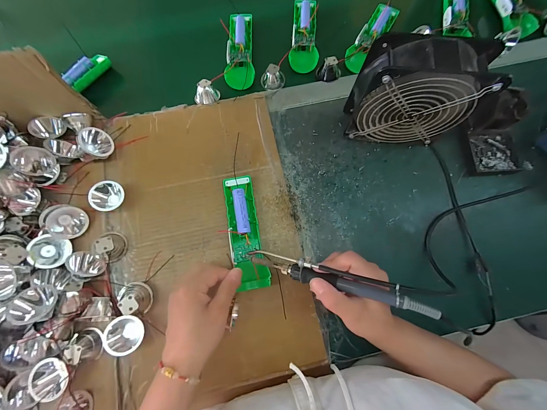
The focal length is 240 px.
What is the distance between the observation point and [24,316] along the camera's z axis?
0.849ft

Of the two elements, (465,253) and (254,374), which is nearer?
(254,374)

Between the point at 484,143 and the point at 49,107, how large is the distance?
25.03 inches

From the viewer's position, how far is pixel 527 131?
0.343 meters

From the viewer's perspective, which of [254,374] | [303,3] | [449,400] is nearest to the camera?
[449,400]

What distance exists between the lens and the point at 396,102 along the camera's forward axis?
0.937ft

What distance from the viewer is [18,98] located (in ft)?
1.027

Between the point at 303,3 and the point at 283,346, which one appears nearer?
the point at 283,346

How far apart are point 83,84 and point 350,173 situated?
0.455m

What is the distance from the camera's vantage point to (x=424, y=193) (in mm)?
361

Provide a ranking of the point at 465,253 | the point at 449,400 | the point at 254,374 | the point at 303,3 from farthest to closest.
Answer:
the point at 303,3
the point at 465,253
the point at 254,374
the point at 449,400

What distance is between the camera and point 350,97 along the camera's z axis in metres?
0.349

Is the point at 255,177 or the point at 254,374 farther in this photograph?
the point at 255,177

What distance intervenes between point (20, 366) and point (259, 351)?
0.892ft

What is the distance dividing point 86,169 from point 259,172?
0.846ft

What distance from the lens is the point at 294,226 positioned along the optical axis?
13.90 inches

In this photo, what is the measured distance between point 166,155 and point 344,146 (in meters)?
0.286

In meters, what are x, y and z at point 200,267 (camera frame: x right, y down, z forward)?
(-0.089, 0.076, 0.288)

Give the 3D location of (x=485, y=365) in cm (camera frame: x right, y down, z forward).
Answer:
(23.4, 17.8, 26.1)

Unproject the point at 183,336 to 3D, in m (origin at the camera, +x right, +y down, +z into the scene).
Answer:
(-0.089, 0.130, 0.234)

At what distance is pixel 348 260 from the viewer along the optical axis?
25.2 centimetres

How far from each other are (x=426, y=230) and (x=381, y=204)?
0.073 metres

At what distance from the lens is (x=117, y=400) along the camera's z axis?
0.923ft
